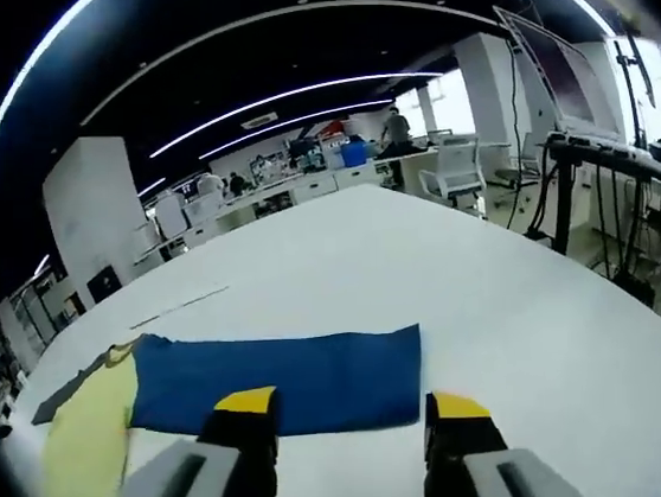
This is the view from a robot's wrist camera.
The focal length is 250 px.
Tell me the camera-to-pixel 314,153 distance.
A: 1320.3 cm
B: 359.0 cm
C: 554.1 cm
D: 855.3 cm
C
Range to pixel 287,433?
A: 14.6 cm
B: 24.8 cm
A
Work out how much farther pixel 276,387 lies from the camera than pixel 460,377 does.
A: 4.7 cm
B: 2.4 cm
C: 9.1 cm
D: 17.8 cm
A
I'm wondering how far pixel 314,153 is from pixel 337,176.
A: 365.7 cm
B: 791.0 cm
A
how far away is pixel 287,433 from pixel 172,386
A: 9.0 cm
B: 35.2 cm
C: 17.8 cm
C
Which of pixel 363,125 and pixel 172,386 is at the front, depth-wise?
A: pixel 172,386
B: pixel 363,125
A
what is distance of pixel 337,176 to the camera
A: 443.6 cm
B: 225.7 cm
B
